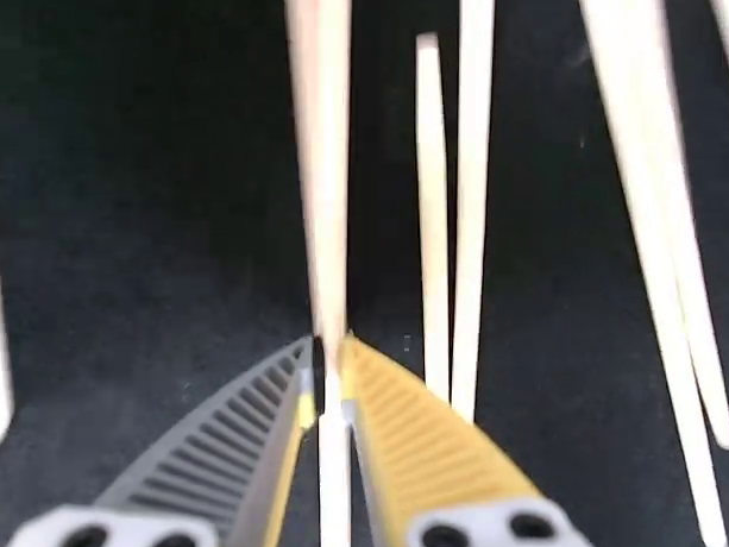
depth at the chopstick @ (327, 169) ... 11.9 cm
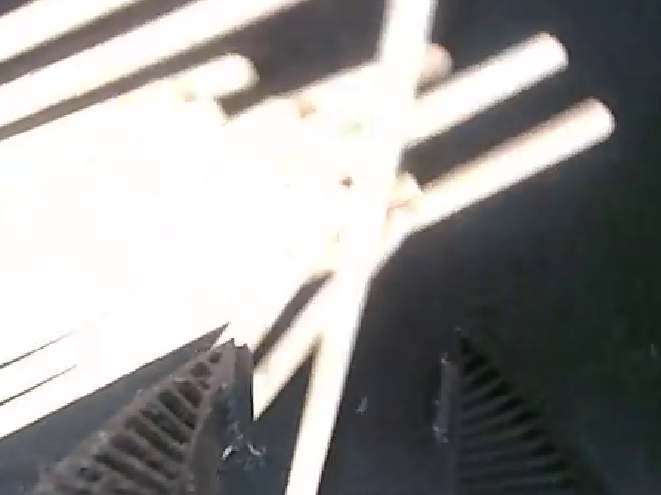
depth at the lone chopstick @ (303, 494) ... 14.3 cm
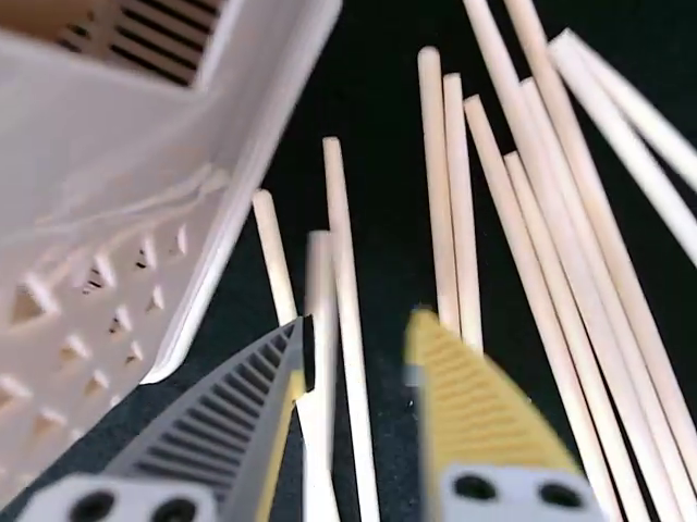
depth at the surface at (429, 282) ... 16.4 cm
